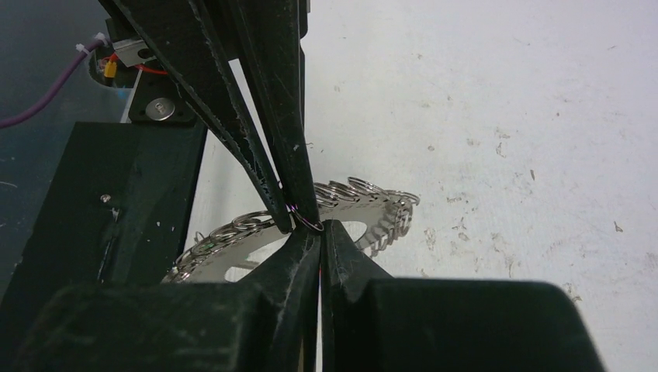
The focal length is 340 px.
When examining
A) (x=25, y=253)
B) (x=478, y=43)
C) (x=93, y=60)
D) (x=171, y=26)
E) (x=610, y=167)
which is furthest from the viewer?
(x=478, y=43)

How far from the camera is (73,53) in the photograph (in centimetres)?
39.2

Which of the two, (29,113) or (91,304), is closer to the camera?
(91,304)

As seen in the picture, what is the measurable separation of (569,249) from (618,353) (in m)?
0.090

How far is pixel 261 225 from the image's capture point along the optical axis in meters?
0.158

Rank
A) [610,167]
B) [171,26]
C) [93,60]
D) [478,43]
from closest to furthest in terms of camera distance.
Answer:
1. [171,26]
2. [610,167]
3. [93,60]
4. [478,43]

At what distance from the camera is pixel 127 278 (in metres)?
0.287

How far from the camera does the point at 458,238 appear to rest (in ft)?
1.044

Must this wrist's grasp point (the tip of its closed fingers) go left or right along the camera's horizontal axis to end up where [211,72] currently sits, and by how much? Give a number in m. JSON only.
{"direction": "left", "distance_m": 0.028}

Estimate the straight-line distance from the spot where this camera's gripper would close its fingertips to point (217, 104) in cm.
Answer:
7.4

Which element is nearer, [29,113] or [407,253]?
[407,253]

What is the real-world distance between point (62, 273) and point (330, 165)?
0.257 m

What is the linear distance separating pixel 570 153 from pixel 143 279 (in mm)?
449

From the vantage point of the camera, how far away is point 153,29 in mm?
82

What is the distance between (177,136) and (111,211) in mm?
96

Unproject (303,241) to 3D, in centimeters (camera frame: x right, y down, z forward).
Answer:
(-0.8, 1.9, 11.4)

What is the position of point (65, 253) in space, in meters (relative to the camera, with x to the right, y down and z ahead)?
(-0.230, 0.060, 0.293)

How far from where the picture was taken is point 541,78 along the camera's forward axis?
1.361ft

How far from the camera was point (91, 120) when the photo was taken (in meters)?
0.355

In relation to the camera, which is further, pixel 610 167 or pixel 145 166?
pixel 610 167

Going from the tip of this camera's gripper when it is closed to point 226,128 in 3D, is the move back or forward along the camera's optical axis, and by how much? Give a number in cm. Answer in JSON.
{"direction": "back", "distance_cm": 5.2}

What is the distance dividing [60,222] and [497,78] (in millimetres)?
494

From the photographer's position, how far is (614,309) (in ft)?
0.971

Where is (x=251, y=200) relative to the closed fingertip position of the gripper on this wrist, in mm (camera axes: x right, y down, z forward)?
(-69, -4, 176)

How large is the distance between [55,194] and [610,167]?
22.40 inches

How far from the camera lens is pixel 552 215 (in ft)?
1.095

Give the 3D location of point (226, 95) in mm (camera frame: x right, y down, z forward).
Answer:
(-28, -25, 93)
